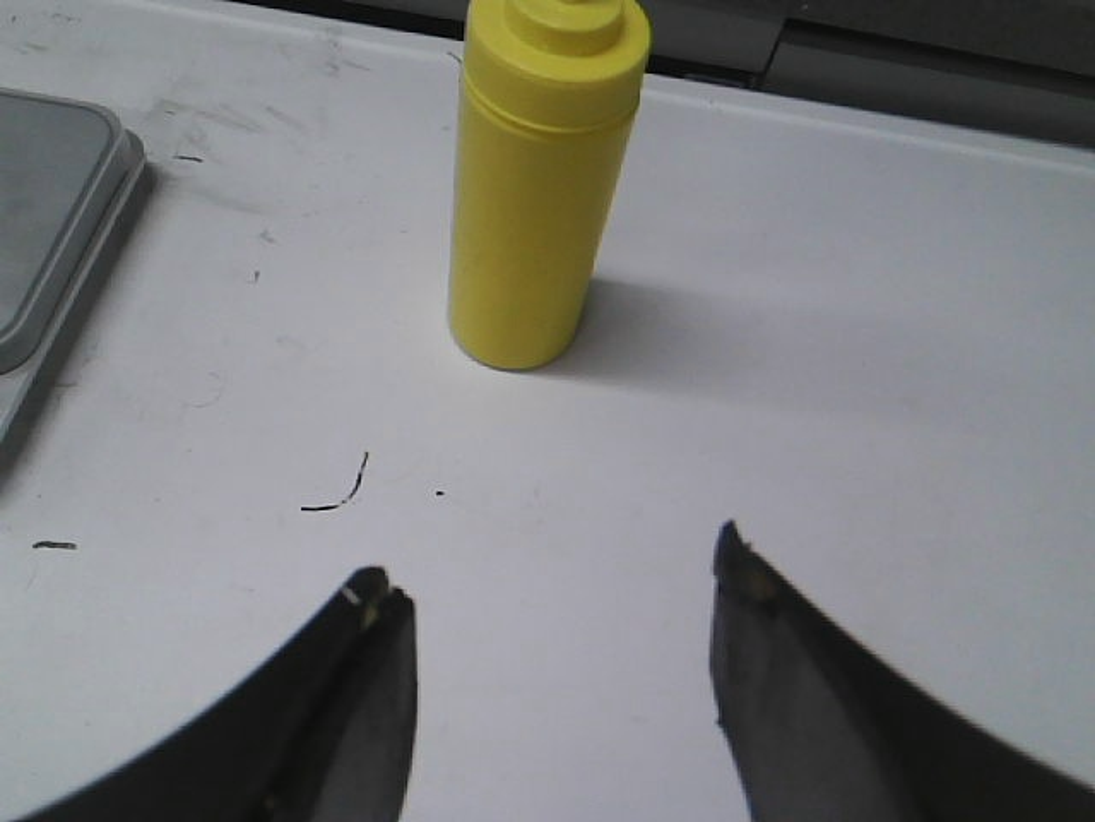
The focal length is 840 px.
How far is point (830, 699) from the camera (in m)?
0.08
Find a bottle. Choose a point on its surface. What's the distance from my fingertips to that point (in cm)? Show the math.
Where the fingertips would meet: at (564, 622), depth: about 11.7 cm
Bottle: at (553, 67), depth: about 26.0 cm
Forward = object depth - fingertip depth = 26.0 - 11.7 = 14.3 cm
Right of the fingertips: about 0.0 cm
Down from the fingertips: about -13.1 cm
Straight-line distance = sqrt(forward^2 + right^2 + down^2) = sqrt(14.3^2 + 0.0^2 + (-13.1)^2) = 19.4 cm
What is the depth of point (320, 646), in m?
0.09
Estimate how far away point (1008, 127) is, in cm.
54.2
